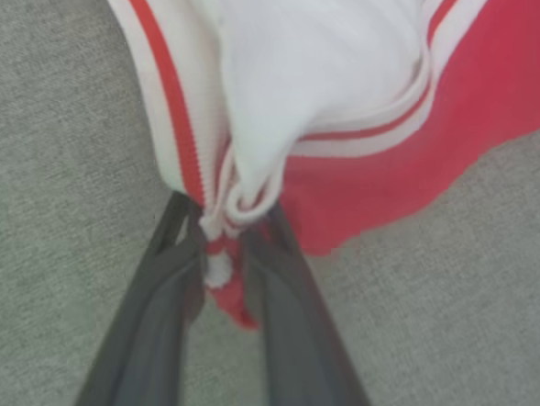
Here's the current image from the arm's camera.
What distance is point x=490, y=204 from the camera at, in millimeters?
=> Around 164mm.
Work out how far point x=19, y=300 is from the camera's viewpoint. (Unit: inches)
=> 5.3in.
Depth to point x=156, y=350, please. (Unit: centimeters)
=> Estimated at 6.6cm.
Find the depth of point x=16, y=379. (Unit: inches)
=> Around 5.4in.
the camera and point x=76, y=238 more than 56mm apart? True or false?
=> true
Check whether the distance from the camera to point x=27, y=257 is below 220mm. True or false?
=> true
